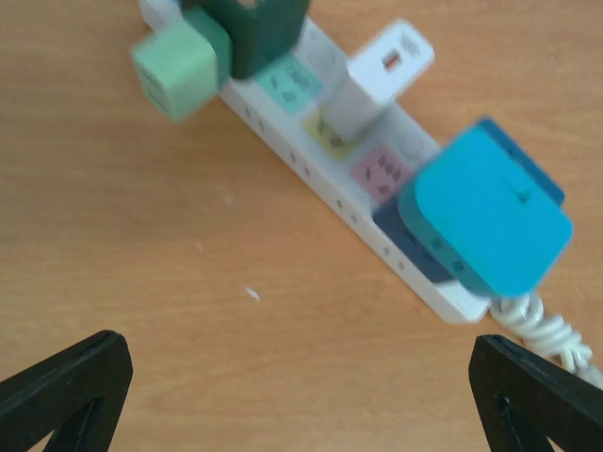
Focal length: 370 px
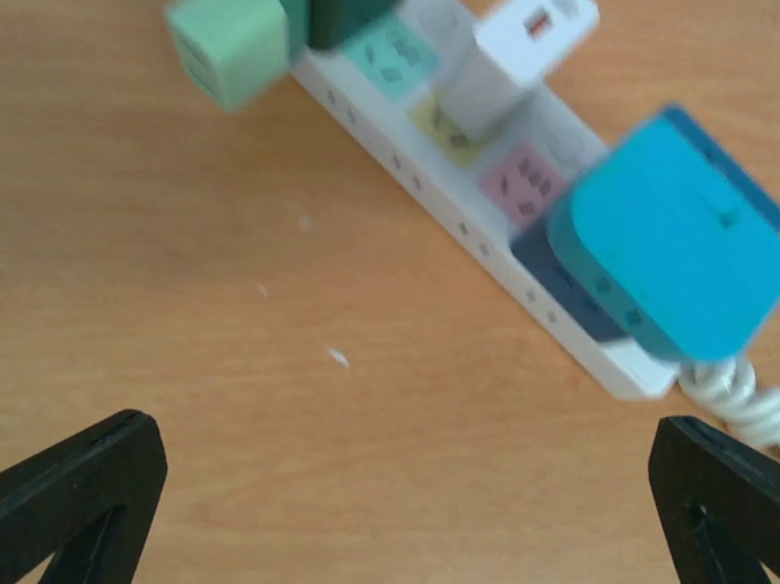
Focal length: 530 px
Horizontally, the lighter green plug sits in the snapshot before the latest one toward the left.
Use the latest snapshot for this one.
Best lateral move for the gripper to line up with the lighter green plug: left.
